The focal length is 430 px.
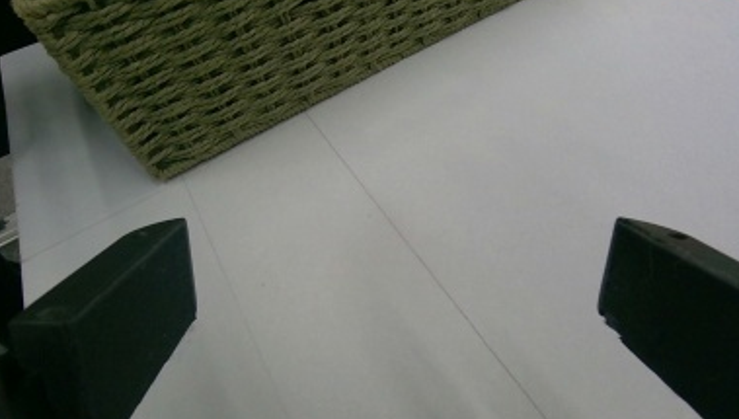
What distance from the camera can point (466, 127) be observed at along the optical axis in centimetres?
26.7

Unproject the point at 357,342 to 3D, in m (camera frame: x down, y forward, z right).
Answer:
(0.062, 0.199, -0.006)

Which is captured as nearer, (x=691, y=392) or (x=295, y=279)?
(x=691, y=392)

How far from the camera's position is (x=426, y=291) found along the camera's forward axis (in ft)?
0.687

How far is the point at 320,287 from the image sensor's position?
0.217 metres

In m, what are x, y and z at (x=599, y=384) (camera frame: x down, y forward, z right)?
(0.073, 0.178, 0.095)

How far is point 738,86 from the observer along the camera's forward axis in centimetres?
26.1

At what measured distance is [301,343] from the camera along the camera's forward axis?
202 millimetres

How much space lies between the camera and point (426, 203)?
238 millimetres

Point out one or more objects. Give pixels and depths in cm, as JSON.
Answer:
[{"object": "white tabletop", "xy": [490, 158], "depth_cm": 25.1}]

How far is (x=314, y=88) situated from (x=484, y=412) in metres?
0.212

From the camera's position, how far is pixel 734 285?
0.068 meters

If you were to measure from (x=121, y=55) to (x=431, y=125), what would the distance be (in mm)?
177

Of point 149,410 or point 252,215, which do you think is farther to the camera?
point 252,215

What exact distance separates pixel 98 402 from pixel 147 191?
0.236 metres

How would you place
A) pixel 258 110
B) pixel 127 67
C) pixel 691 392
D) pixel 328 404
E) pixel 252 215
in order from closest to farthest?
pixel 691 392 → pixel 328 404 → pixel 127 67 → pixel 252 215 → pixel 258 110

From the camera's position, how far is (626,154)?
24.2 cm

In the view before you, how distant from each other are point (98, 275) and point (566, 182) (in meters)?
0.229
